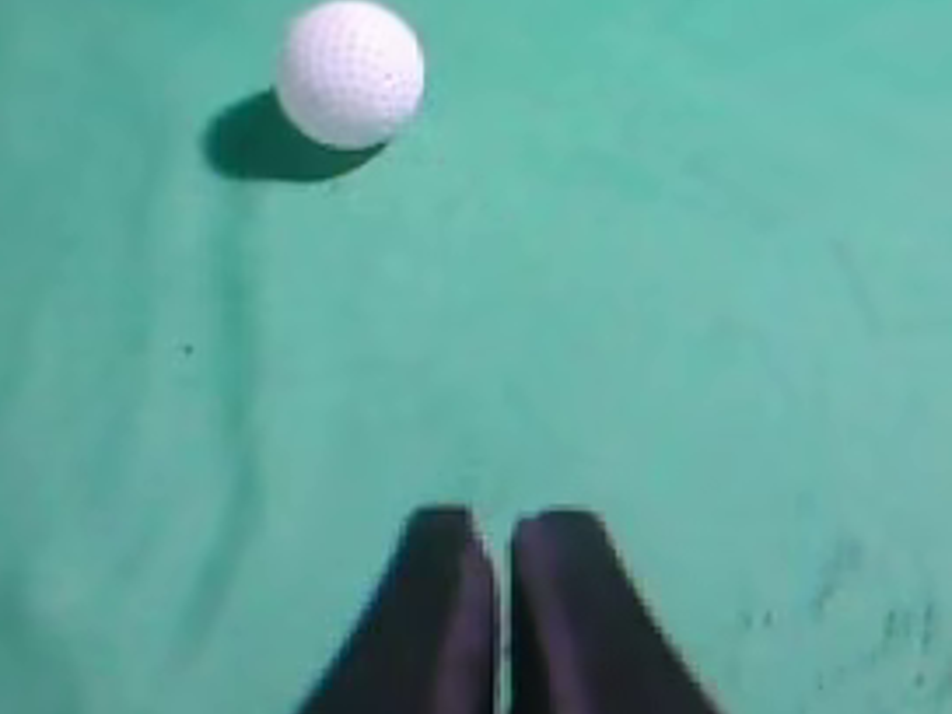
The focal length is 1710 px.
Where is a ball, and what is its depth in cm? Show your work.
Pixel: (348, 71)
Edges: (333, 150), (371, 0)
Size in pixels = √((371 - 333)² + (150 - 0)²) = 155 px
Actual size ≈ 4.0 cm
Depth = focal length · actual size / size in pixels = 1710 · 4.0 / 155 = 44.1 cm
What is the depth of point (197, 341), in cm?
42.2
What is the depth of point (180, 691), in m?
0.355
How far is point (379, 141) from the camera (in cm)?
46.1
